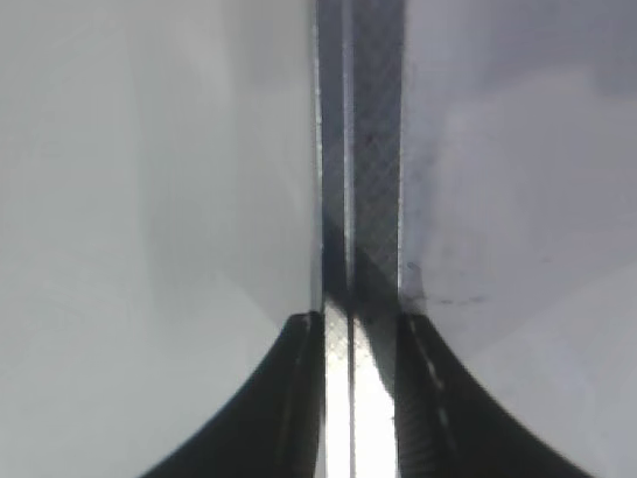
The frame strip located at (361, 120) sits 5.0 cm from the gripper's fingertips.
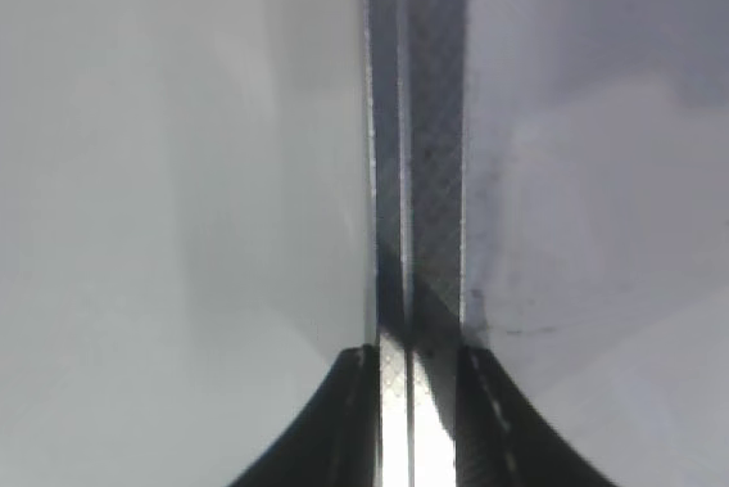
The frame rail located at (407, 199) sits 3.8 cm from the gripper's fingertips.
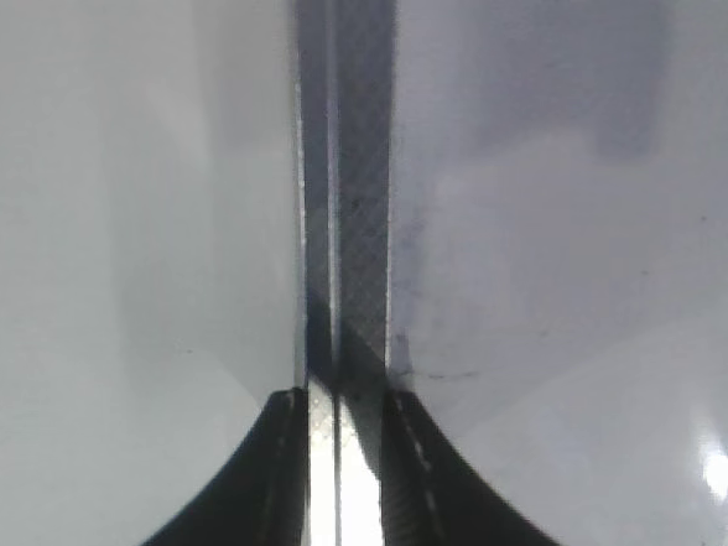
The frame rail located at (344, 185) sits 5.0 cm from the gripper's fingertips.
